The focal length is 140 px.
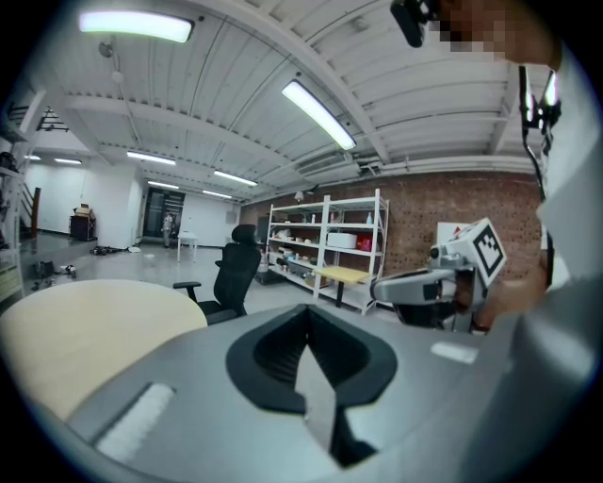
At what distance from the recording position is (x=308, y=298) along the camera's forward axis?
2427 millimetres

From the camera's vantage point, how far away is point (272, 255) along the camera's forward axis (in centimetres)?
370.7

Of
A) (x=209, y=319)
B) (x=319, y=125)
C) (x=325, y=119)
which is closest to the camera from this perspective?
(x=209, y=319)

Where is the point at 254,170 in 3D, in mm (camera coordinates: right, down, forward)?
(-1319, -1770, 3600)

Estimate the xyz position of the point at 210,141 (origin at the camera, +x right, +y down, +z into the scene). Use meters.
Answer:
(-1.821, -1.848, 2.204)

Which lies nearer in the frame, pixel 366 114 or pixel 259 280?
pixel 366 114

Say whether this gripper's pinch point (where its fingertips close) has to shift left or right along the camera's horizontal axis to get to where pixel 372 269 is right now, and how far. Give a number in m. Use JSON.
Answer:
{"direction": "right", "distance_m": 0.967}

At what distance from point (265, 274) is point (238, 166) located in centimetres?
286.7

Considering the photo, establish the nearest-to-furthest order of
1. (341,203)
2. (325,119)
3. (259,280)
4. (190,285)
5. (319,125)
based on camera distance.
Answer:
(190,285), (325,119), (319,125), (341,203), (259,280)

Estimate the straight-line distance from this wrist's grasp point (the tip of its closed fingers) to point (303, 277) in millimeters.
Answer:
3114

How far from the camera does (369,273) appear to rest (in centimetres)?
183.4

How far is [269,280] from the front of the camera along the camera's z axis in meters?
2.919

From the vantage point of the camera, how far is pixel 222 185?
4.764 m

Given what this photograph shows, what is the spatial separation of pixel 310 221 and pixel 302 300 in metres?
1.769

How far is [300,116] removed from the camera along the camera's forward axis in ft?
5.439

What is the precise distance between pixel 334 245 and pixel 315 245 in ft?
1.258

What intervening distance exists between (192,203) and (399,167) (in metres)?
6.989

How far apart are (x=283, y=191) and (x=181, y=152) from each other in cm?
308.5

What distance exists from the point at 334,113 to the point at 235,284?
2267 mm

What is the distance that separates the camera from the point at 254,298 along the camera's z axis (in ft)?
7.104

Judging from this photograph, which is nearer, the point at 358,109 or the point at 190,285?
the point at 190,285

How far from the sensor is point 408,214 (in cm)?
206.2

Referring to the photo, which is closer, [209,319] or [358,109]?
[209,319]

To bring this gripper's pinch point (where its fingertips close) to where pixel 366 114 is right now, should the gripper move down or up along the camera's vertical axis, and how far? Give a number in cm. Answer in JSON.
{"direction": "up", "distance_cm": 159.7}

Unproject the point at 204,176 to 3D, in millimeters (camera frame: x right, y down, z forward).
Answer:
(-3228, -1900, 3942)

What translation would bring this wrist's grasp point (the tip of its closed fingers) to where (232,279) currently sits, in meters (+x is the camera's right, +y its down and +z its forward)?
(-0.546, 0.294, 0.879)

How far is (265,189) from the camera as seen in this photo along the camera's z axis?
496.0cm
